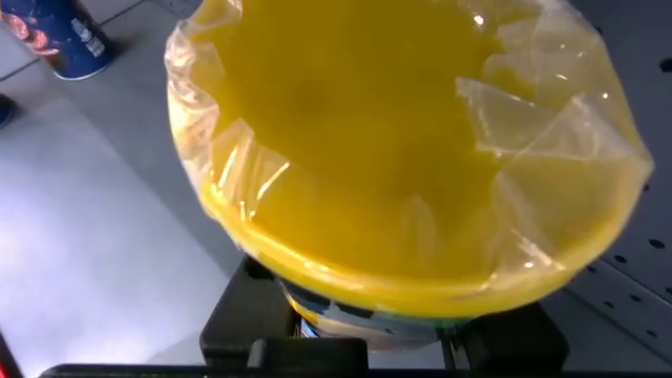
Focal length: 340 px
Please report the distance between the lens and the spot at pixel (62, 288). Measure in millimetres. Approximately 256 mm.
Please report the distance between the lens and the spot at pixel (28, 300). Measure in millimetres. Approximately 253 mm.
Please report the distance between the lens and the spot at pixel (165, 263). Measure in millimetres. Approximately 261 mm.
Please report the distance between the lens and the spot at pixel (650, 356). Measure in millimetres. Approximately 211 mm.
Please report the distance between the lens and the spot at pixel (667, 211). Measure in millimetres. Approximately 151 mm.
Please report the distance between the lens and the spot at pixel (106, 135). Measure in millimetres. Approximately 329 mm.
I want to know how far the spot at pixel (86, 292) is from the camera. Measure in millimetres. Approximately 254 mm.
